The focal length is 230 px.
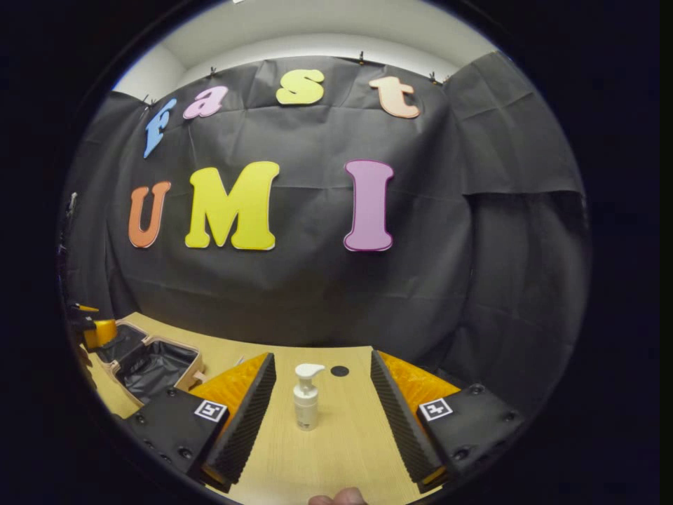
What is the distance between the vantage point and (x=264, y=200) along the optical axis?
0.663 m

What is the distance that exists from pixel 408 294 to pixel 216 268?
2.089ft

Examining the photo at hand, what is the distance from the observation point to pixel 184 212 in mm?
680

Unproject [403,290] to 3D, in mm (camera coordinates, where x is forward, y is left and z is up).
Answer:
(727, -222, -137)

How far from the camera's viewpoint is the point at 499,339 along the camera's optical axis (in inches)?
23.74

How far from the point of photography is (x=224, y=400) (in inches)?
2.84

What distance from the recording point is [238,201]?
0.660 meters

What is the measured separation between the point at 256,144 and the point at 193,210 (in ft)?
1.053

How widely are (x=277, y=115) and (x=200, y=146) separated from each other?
1.000 feet

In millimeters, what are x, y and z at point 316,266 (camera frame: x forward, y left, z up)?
(684, 59, -47)

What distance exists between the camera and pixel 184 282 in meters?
0.687

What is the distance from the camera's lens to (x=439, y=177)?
729mm

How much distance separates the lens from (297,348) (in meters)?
0.706

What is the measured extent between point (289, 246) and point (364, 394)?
514mm

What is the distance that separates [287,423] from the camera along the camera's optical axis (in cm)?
34.9

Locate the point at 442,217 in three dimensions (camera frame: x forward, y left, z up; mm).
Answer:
(732, -367, 146)

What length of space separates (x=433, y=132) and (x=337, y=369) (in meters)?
0.974

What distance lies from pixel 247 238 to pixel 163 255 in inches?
14.74
